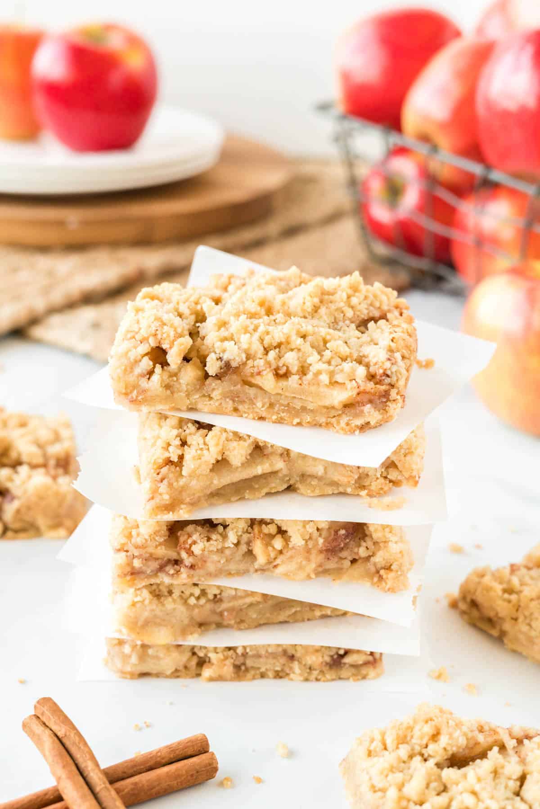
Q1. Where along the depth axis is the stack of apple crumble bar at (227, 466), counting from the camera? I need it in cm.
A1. 41.3 cm

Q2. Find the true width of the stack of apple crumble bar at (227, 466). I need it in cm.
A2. 7.5 cm

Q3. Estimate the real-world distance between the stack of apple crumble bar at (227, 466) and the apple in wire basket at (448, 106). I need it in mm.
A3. 269 mm

